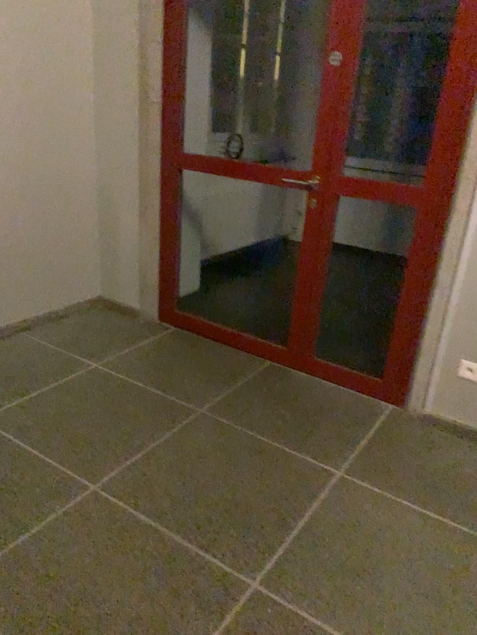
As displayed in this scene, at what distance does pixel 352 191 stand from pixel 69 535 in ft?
6.18

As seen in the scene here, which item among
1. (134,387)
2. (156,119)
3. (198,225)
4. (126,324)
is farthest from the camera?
(198,225)

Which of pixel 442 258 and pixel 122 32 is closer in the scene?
pixel 442 258

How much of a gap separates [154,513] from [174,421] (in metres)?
0.60

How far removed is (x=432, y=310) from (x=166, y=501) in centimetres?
144

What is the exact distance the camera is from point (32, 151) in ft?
9.86

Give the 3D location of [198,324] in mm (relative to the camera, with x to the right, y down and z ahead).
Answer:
(-244, 91, 3336)

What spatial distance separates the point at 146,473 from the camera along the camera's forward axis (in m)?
2.10

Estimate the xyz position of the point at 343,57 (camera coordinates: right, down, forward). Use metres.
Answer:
(0.47, -1.14, 2.38)

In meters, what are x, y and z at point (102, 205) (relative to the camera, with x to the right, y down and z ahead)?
(-0.89, -0.69, 3.47)

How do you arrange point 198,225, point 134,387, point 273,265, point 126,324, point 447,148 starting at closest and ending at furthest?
point 447,148 → point 134,387 → point 126,324 → point 198,225 → point 273,265

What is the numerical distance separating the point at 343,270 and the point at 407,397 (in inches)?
90.8

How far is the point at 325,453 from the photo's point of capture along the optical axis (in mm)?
2305

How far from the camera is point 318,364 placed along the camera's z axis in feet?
9.53

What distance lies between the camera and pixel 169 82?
2879mm

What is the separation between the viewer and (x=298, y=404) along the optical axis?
8.81ft

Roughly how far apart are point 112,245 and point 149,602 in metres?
2.41

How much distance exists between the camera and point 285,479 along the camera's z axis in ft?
7.00

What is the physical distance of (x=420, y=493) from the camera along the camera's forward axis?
6.93ft

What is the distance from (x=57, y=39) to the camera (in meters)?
2.96

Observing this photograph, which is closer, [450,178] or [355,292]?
[450,178]

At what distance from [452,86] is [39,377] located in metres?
2.35

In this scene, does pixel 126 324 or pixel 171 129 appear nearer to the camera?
pixel 171 129
